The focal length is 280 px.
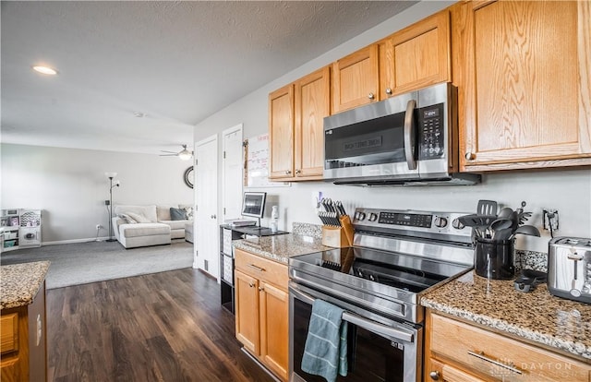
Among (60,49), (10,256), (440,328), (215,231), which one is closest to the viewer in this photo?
(440,328)

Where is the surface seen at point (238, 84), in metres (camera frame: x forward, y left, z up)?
(3.03, 0.61, 1.14)

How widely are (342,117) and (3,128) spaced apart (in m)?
6.18

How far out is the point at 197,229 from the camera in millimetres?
4656

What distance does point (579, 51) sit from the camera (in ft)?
3.22

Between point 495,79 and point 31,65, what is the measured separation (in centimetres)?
350

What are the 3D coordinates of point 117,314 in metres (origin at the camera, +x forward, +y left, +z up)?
(2.94, 1.84, -1.28)

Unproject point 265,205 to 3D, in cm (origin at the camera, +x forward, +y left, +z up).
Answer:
(303, 32, -15)

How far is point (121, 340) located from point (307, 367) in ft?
6.14

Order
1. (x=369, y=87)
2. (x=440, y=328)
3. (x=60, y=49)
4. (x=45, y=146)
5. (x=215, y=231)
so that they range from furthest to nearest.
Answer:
(x=45, y=146), (x=215, y=231), (x=60, y=49), (x=369, y=87), (x=440, y=328)

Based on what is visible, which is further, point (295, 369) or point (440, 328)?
point (295, 369)

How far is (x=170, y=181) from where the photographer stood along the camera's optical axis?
8469 mm

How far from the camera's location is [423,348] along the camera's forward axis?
1.09m

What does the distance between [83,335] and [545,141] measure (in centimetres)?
349

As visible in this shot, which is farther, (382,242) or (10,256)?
(10,256)

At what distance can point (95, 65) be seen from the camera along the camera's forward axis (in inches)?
99.6

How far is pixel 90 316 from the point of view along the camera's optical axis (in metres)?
2.90

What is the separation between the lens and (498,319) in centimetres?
87

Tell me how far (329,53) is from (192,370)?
2.64 meters

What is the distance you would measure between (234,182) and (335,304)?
2.53m

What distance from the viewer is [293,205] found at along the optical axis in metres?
2.73

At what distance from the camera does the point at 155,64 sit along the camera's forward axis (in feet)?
8.23

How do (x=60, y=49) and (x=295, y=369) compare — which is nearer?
(x=295, y=369)
